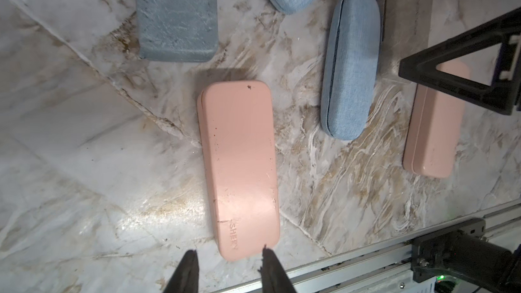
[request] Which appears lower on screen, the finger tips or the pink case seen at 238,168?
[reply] The finger tips.
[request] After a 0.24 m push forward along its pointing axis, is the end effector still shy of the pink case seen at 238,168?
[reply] No.
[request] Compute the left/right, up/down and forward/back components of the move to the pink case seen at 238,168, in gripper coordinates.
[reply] Right: 0.007 m, down: 0.027 m, forward: 0.103 m.
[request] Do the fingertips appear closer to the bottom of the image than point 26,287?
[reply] No.
